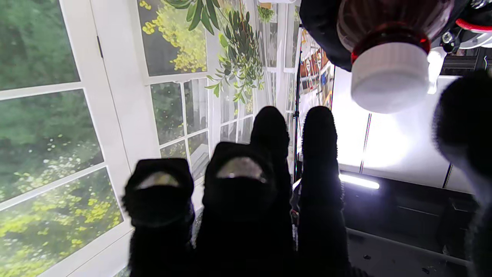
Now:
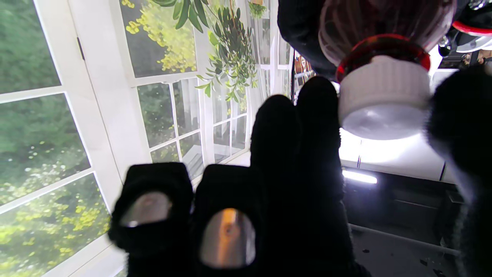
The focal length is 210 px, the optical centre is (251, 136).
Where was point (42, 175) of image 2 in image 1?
[58, 167]
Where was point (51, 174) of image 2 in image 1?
[67, 167]
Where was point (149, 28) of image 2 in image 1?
[164, 29]
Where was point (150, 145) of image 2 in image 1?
[160, 142]
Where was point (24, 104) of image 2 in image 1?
[45, 98]
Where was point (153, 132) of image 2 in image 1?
[163, 130]
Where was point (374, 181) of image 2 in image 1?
[377, 186]
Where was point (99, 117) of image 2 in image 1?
[114, 113]
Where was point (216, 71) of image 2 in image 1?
[225, 72]
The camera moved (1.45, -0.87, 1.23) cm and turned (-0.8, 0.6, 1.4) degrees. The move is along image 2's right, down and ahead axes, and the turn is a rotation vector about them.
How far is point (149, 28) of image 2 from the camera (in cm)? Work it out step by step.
In image 1: (164, 29)
Lens distortion: small
Corrected for the turn = (164, 29) rotated by (0.8, -0.6, -1.4) degrees = (158, 27)
Parallax in x = 158 - 149 = 9 px, too small to triangulate
Estimated depth ≈ 47.4 cm
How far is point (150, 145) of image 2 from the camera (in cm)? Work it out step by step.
In image 1: (160, 142)
Lens distortion: small
Corrected for the turn = (160, 142) rotated by (0.8, -0.6, -1.4) degrees = (158, 141)
Parallax in x = 158 - 150 = 8 px, too small to triangulate
Estimated depth ≈ 55.1 cm
